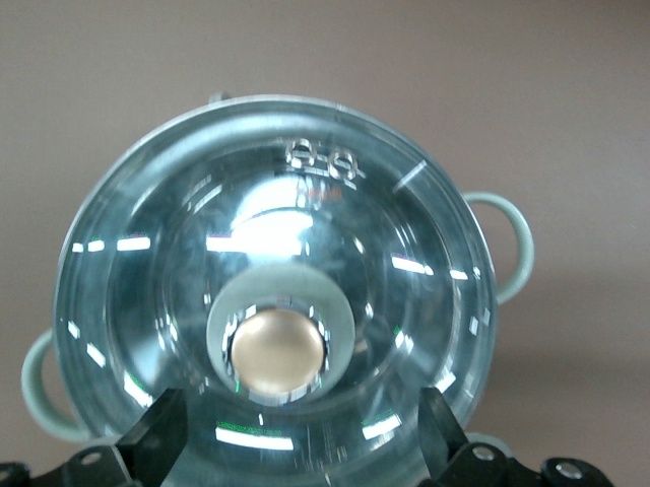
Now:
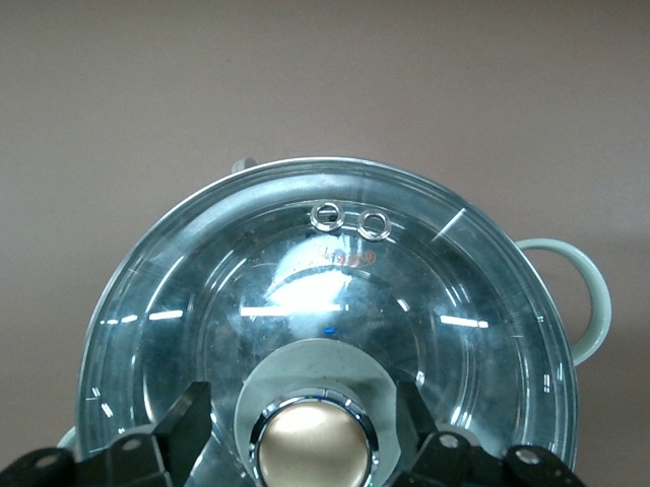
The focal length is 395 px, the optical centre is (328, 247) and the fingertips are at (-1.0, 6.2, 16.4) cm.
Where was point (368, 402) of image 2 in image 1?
[326, 315]
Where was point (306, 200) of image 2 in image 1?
[279, 139]
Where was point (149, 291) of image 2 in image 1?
[119, 220]
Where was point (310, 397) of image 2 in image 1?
[278, 306]
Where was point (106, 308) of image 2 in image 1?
[77, 235]
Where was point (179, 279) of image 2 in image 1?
[148, 210]
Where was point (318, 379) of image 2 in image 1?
[285, 293]
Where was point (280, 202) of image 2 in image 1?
[256, 138]
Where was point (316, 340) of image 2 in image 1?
[283, 264]
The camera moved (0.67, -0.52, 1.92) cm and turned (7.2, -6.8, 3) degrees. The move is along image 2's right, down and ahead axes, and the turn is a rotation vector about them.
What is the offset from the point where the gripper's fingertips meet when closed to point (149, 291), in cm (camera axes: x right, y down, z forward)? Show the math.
Same point in image 1: (119, 220)
Lens distortion: small
With the camera's turn undone = (119, 220) rotated by (-7.2, 6.8, -3) degrees = (176, 279)
Shift in x = 176 − 149 = 27 px
Pixels from centre = 176 − 328 = -152 px
Depth = (focal length × move right − pixels from centre × move ahead) ÷ shift = (395 × 0.67 − (-152) × 1.92) ÷ 27 = (264.65 − (-291.84)) ÷ 27 = 556.49 ÷ 27 = 20.6 cm
Right of the camera = (x − centre x) × depth ÷ focal length = (149 − 328) × 20.6 ÷ 395 = -9.3 cm
Down from the camera = (y − centre y) × depth ÷ focal length = (291 − 247) × 20.6 ÷ 395 = 2.3 cm
Offset = (right, down, depth) − fingertips = (-9.3, 2.3, 20.6) − (-1.0, 6.2, 16.4) = (-8.3, -3.9, 4.2) cm
Would the fingertips close on that exact spot? no
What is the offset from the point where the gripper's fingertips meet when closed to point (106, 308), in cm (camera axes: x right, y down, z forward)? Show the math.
Same point in image 1: (77, 235)
Lens distortion: small
With the camera's turn undone = (77, 235) rotated by (-7.2, 6.8, -3) degrees = (138, 295)
Shift in x = 138 − 106 = 32 px
Pixels from centre = 138 − 328 = -190 px
Depth = (focal length × move right − pixels from centre × move ahead) ÷ shift = (395 × 0.67 − (-190) × 1.92) ÷ 32 = (264.65 − (-364.8)) ÷ 32 = 629.45 ÷ 32 = 19.7 cm
Right of the camera = (x − centre x) × depth ÷ focal length = (106 − 328) × 19.7 ÷ 395 = -11.1 cm
Down from the camera = (y − centre y) × depth ÷ focal length = (308 − 247) × 19.7 ÷ 395 = 3.0 cm
Offset = (right, down, depth) − fingertips = (-11.1, 3.0, 19.7) − (-1.0, 6.2, 16.4) = (-10.1, -3.2, 3.3) cm
Would the fingertips close on that exact spot? no
